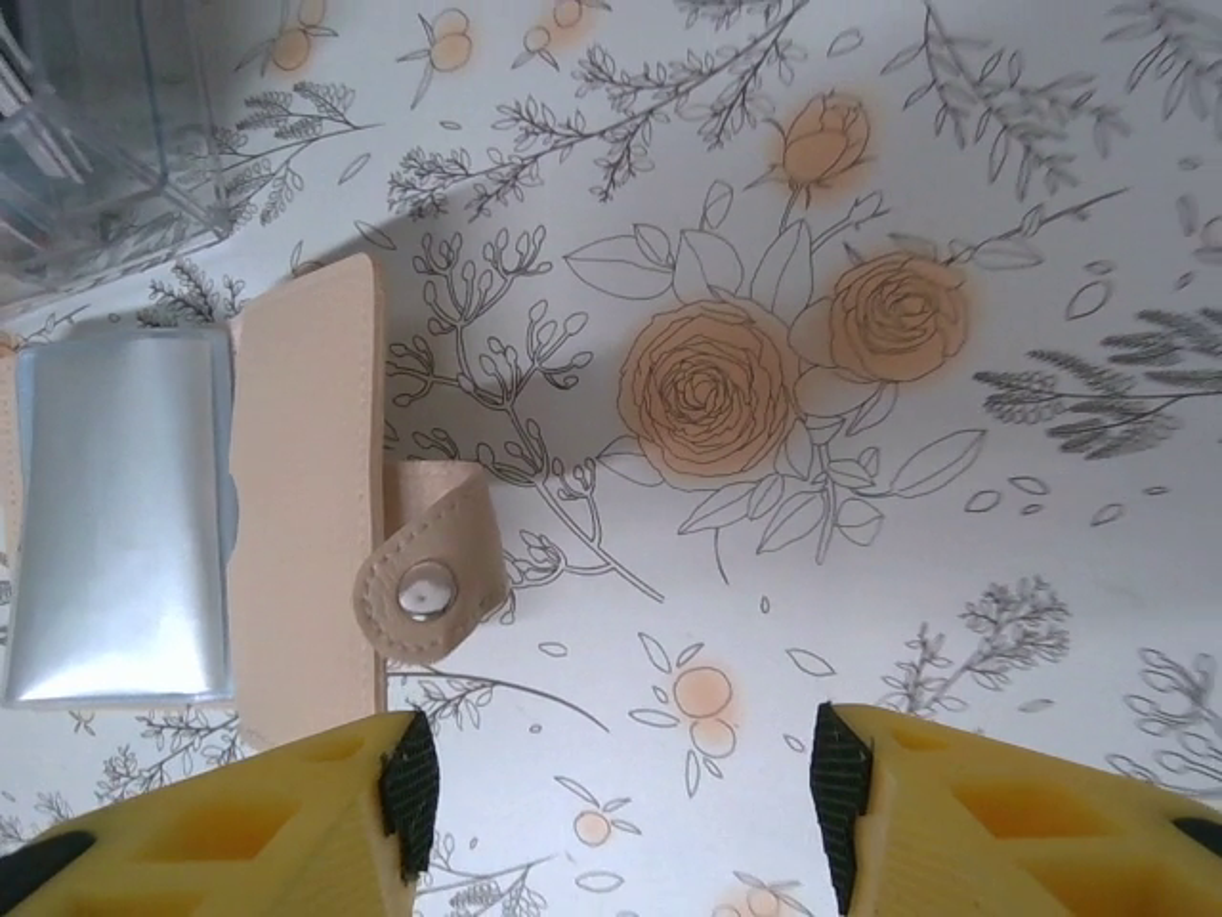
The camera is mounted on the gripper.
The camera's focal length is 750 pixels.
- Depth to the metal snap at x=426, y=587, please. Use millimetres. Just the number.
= 134
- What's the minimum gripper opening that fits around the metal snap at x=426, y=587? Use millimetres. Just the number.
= 10
